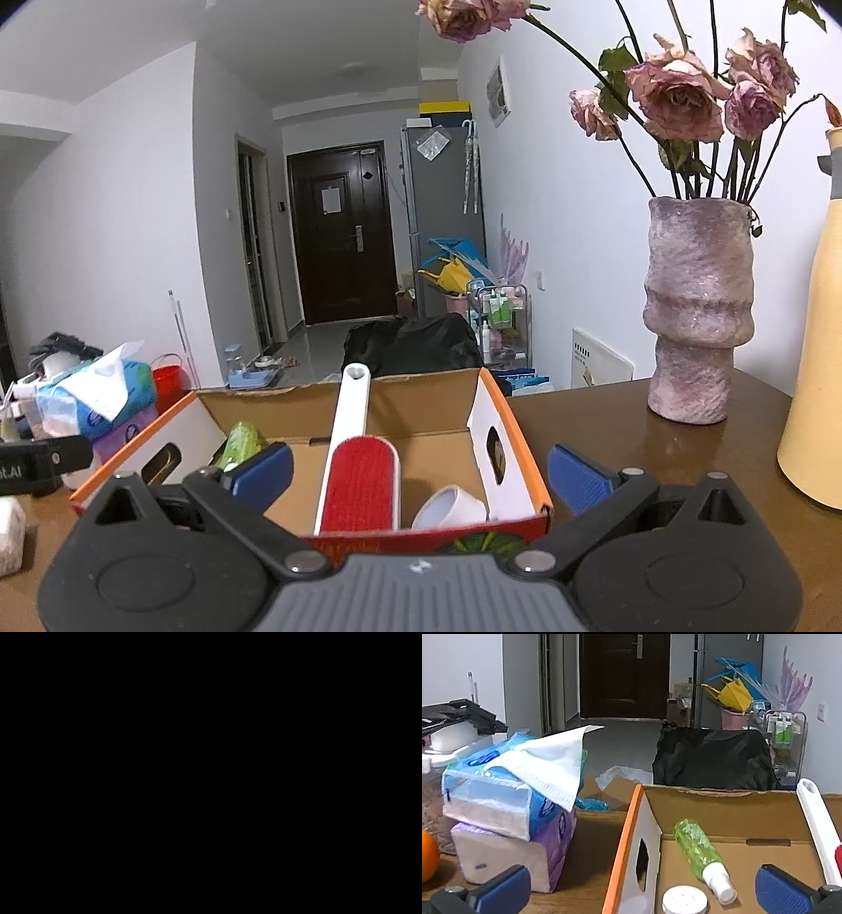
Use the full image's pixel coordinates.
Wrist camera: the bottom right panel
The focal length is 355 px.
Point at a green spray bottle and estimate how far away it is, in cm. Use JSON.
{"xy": [700, 851], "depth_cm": 34.9}
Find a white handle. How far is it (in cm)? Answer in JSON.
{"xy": [823, 831], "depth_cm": 31.8}
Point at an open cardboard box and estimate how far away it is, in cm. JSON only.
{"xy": [631, 829], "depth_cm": 30.5}
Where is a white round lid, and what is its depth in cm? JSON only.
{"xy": [686, 902], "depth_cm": 30.1}
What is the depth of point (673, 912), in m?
0.29
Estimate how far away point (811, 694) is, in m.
1.74
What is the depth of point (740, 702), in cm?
235.0
